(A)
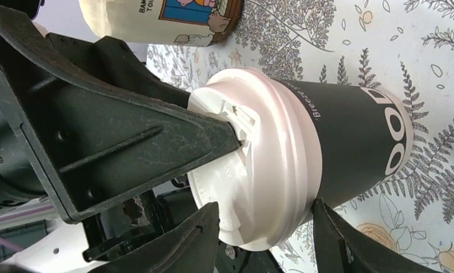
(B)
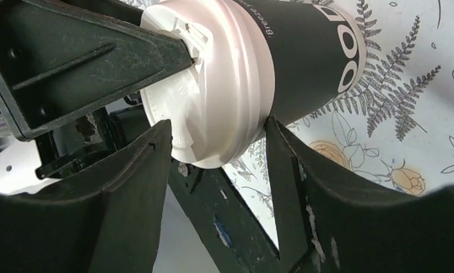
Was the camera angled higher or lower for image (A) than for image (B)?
higher
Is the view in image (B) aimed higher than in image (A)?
no
